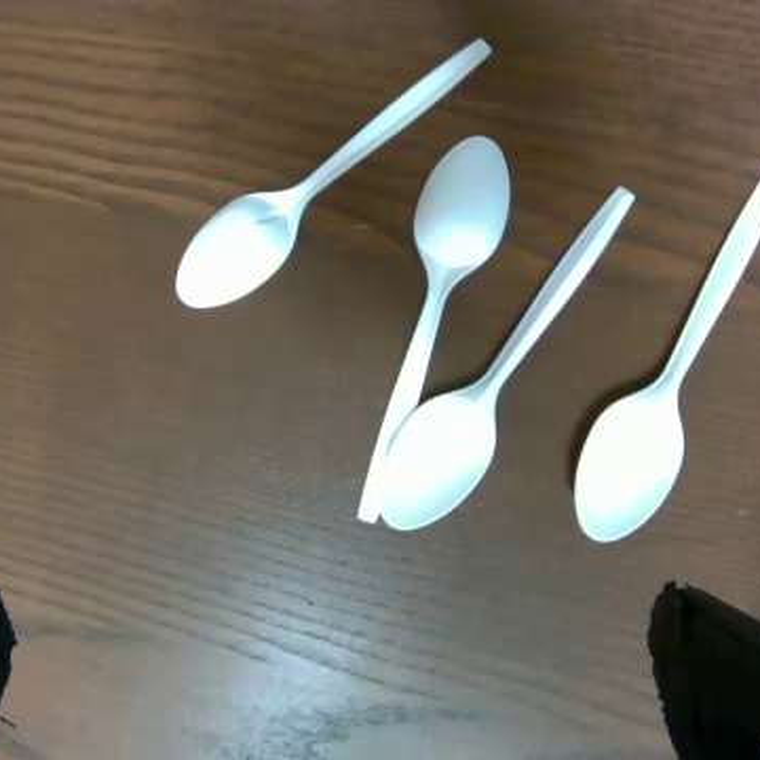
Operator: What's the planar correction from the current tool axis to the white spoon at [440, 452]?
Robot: 4.8 cm right, then 7.6 cm down
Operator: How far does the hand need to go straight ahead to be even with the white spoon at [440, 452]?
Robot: Around 16.6 cm
